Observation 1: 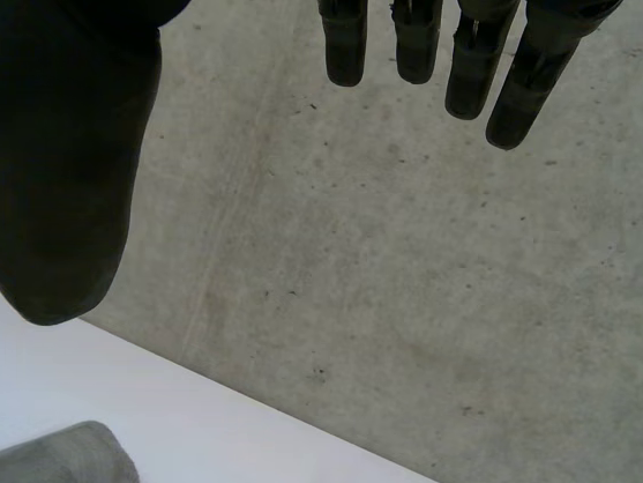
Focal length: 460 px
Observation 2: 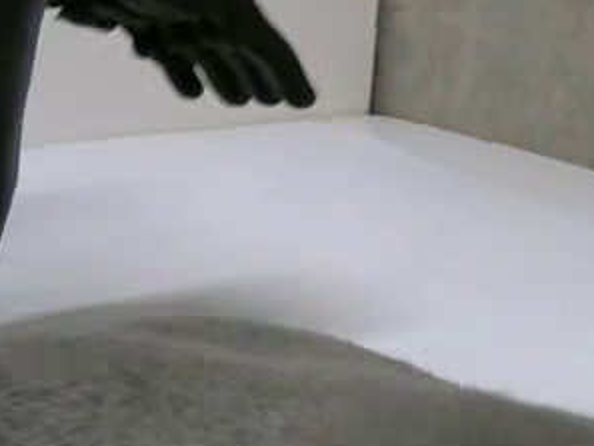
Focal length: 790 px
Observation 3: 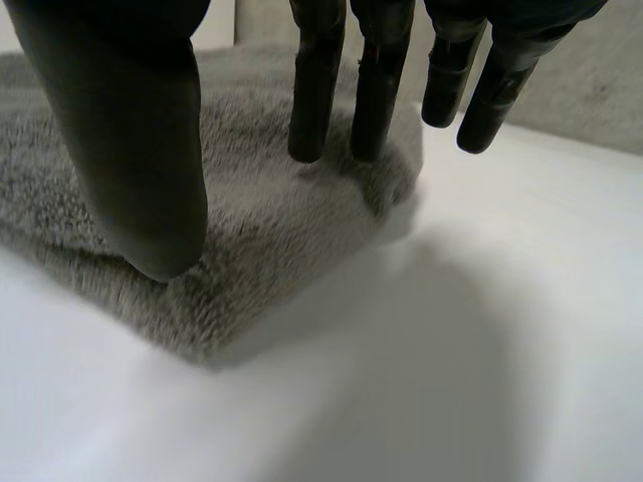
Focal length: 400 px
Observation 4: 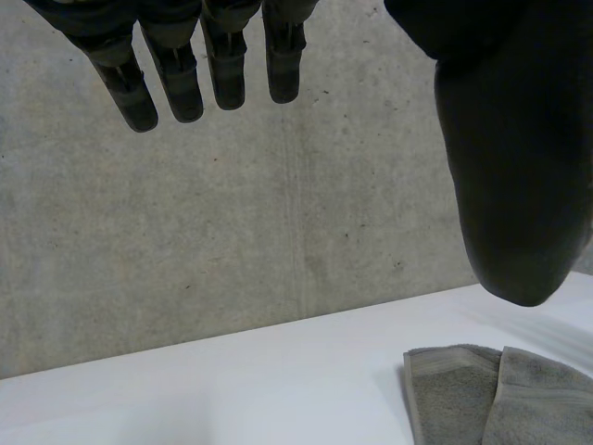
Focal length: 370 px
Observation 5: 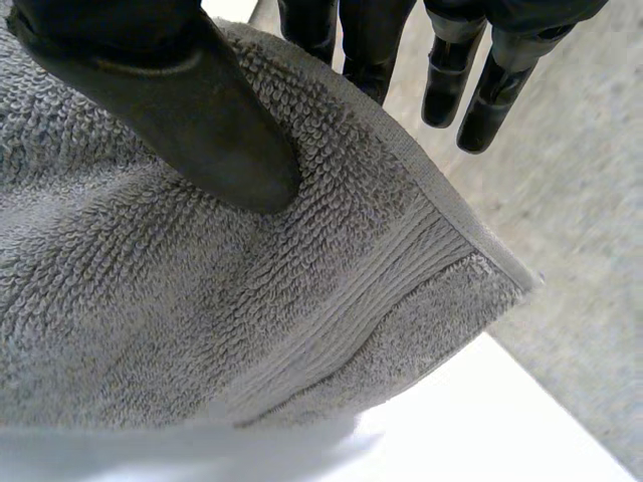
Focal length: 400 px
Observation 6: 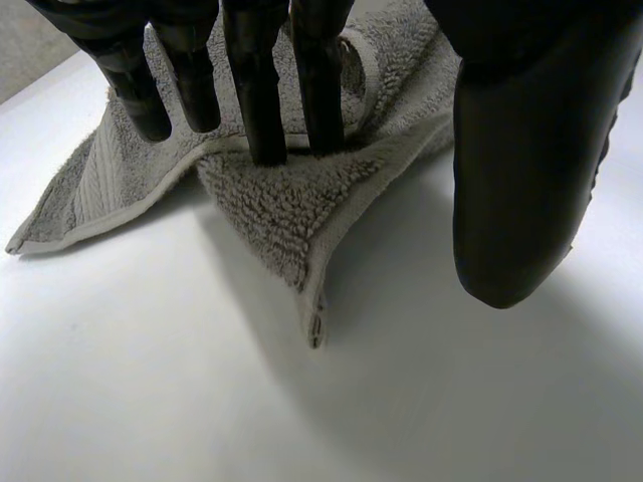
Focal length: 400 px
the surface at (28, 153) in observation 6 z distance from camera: 38.9 cm
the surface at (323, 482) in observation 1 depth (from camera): 53.1 cm
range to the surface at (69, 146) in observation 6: 35.3 cm
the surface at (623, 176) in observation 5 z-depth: 49.8 cm
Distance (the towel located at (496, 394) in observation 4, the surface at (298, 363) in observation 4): 26.6 cm
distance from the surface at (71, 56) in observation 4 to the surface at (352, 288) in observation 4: 63.0 cm
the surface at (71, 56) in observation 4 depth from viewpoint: 55.5 cm
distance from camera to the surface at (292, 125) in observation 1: 65.1 cm
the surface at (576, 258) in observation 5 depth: 53.0 cm
